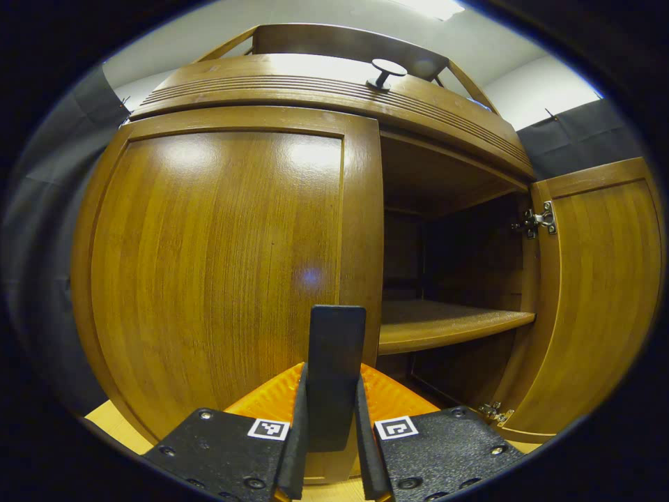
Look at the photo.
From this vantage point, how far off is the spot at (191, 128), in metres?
approx. 0.135 m
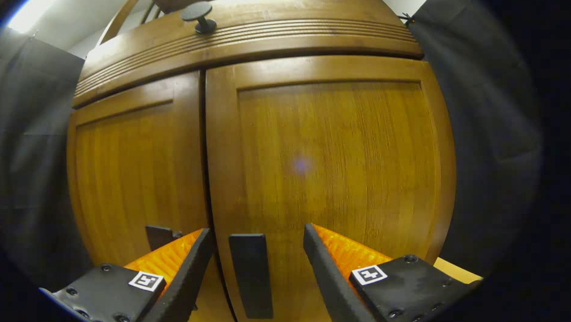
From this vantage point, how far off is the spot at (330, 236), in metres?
approx. 0.129 m
